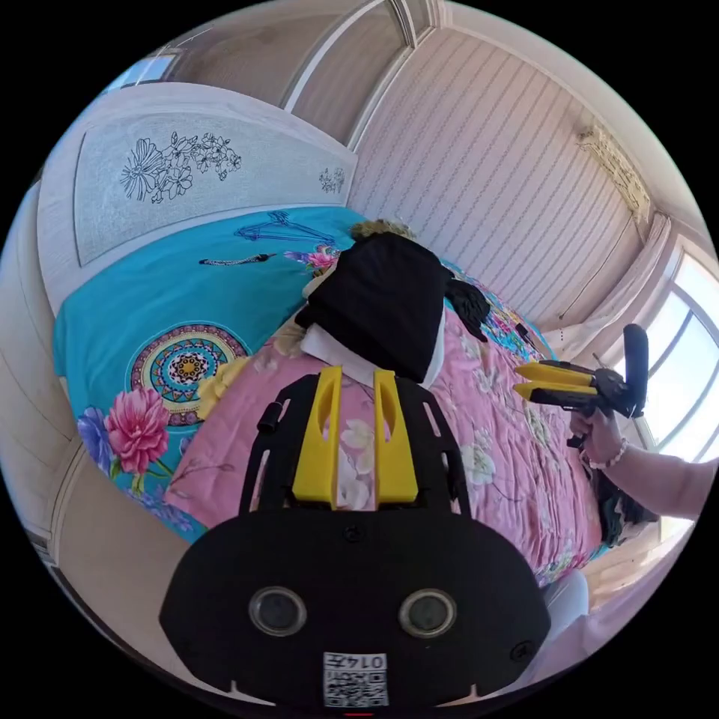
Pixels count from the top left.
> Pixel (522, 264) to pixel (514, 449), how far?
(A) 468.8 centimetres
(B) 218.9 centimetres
(B)
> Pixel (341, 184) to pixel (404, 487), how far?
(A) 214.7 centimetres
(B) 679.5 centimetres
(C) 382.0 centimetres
(A)
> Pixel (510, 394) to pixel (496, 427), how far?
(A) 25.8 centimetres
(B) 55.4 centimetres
(A)
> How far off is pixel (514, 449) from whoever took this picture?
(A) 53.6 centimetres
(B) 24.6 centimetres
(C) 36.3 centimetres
(A)
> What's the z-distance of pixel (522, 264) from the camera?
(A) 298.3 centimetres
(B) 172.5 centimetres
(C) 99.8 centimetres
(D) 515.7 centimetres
(B)
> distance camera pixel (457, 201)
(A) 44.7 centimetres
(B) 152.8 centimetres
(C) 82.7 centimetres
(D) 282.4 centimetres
(B)
